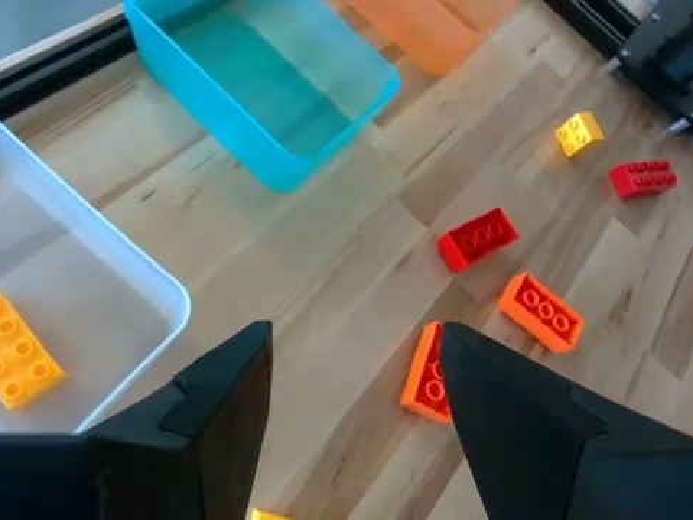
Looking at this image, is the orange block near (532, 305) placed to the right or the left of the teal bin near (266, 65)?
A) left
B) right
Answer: B) right
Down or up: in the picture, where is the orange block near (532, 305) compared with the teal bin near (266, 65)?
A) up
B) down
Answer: B) down
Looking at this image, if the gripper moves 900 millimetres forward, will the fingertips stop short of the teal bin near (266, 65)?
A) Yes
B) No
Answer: B) No
